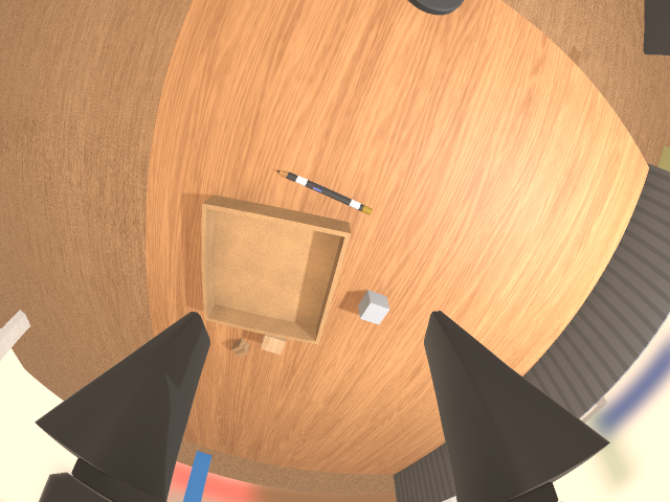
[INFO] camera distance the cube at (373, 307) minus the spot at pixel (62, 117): -31 cm
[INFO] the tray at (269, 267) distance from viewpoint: 43 cm
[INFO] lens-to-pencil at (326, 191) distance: 37 cm
